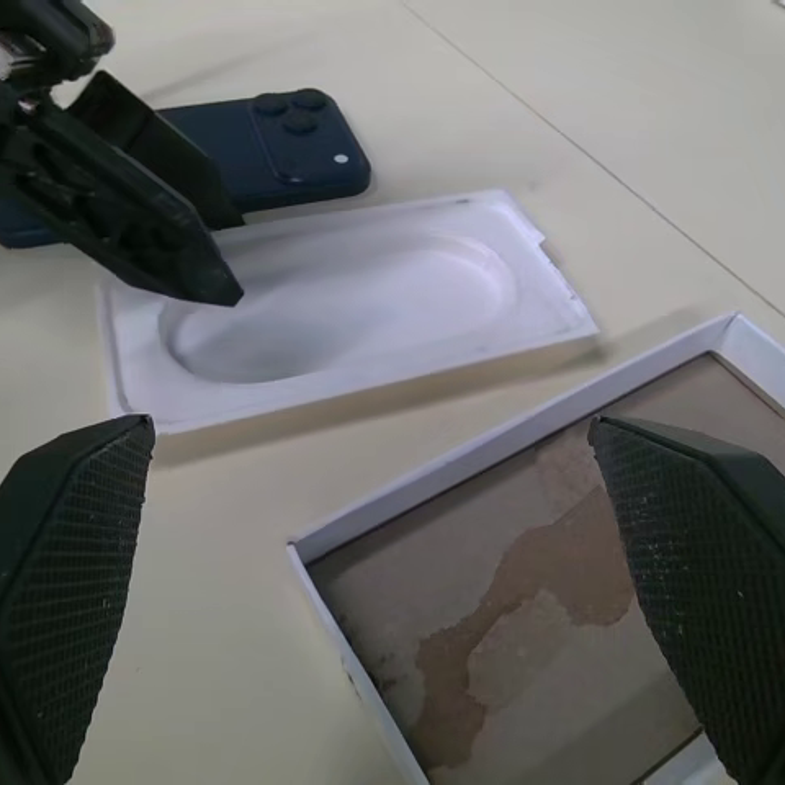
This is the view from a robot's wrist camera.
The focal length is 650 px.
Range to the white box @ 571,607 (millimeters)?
180 millimeters
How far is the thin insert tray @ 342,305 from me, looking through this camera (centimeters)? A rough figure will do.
25 centimeters
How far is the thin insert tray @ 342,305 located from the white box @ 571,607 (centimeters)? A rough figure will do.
13 centimeters
